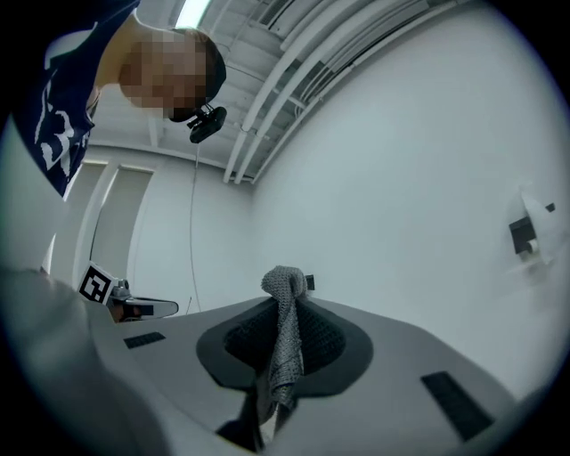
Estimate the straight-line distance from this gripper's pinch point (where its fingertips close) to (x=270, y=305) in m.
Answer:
0.017

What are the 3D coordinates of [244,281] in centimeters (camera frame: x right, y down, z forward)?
(-64.5, 78.0, 188.3)

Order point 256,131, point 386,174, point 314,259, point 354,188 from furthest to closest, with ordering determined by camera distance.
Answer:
point 256,131 > point 314,259 > point 354,188 > point 386,174

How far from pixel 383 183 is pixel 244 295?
2.036 meters

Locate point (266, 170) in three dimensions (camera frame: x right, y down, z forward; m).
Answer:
(-0.360, -0.992, 2.167)

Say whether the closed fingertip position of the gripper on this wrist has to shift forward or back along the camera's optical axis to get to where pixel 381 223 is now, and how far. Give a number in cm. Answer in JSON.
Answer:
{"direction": "forward", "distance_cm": 50.5}

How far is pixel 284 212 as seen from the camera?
1.436m

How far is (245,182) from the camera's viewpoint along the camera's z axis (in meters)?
2.576

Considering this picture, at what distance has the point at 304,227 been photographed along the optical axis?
1.120m

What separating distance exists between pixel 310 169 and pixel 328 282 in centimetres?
96.7

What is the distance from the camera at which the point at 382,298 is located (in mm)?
532

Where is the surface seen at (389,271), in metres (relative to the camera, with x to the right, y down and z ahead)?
(0.478, 0.198, 0.537)

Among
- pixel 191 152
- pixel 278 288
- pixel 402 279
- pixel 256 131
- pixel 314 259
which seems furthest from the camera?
pixel 191 152

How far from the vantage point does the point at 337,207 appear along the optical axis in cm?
87.2

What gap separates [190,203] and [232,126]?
4.461ft

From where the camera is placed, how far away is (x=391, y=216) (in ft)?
1.881

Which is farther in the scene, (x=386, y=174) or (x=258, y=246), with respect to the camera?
(x=258, y=246)

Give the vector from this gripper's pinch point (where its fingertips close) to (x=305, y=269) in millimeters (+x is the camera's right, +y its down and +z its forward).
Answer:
(139, 259, 919)

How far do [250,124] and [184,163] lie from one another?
5.220 ft

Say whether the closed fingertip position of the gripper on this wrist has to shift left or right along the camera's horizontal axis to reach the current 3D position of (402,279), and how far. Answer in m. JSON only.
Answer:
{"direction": "right", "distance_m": 0.517}

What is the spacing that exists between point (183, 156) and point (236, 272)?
7.049 ft

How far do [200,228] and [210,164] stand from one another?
1.165 m

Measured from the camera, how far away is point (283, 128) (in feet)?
5.945

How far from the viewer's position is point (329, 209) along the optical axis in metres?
0.927

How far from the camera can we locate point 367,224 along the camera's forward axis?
2.227 feet

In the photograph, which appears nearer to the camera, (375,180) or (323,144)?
(375,180)

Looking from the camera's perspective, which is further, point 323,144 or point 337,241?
point 323,144
